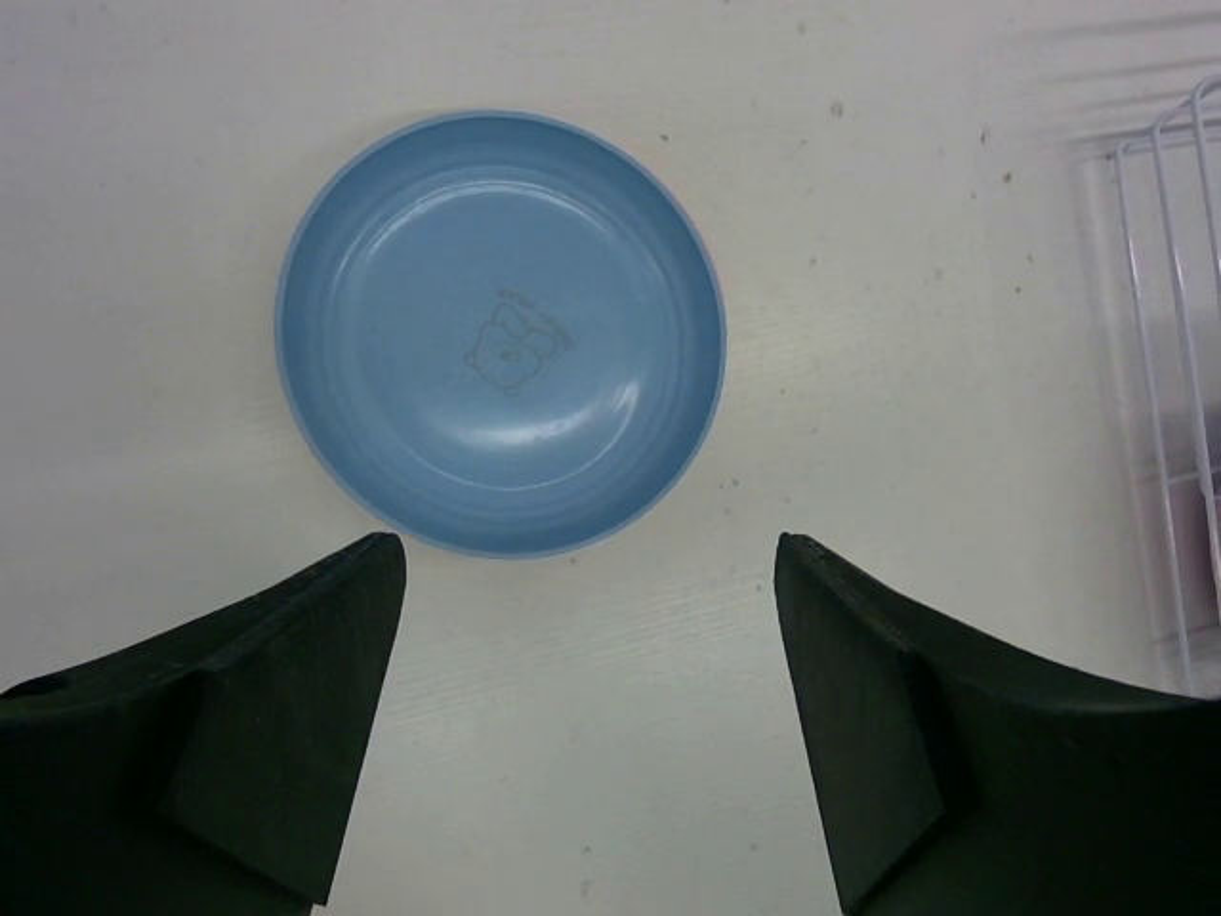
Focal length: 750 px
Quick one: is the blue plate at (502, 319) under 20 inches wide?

Yes.

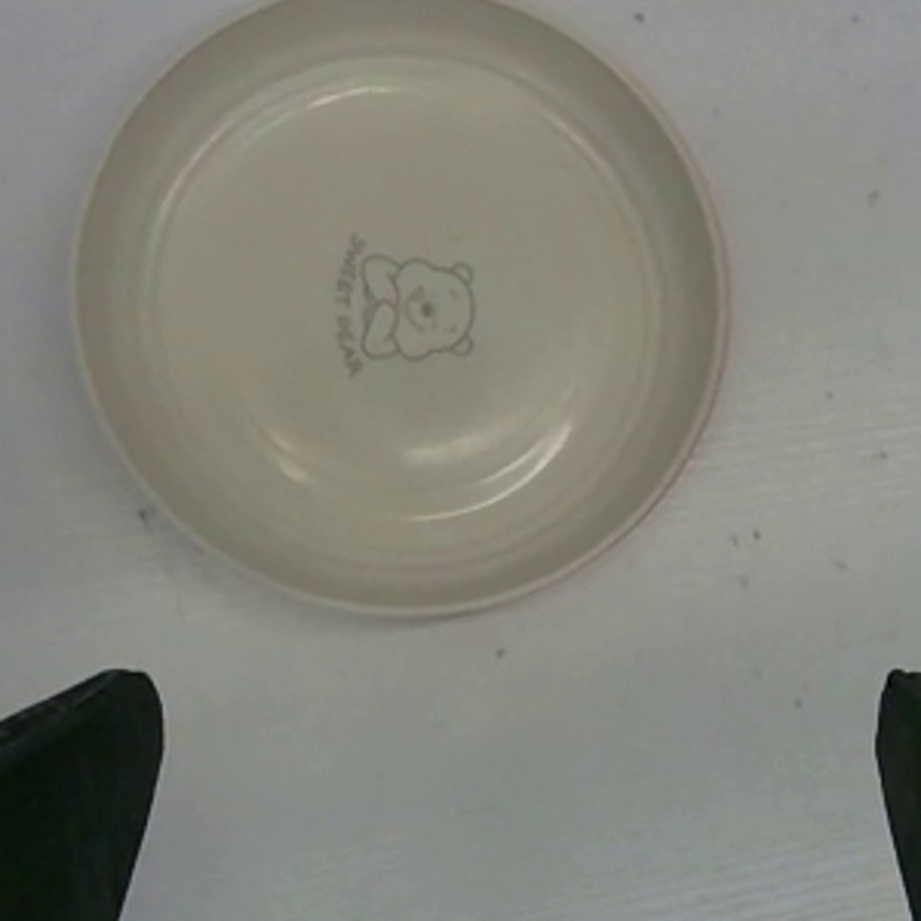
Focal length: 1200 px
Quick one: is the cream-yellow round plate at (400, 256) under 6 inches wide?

No.

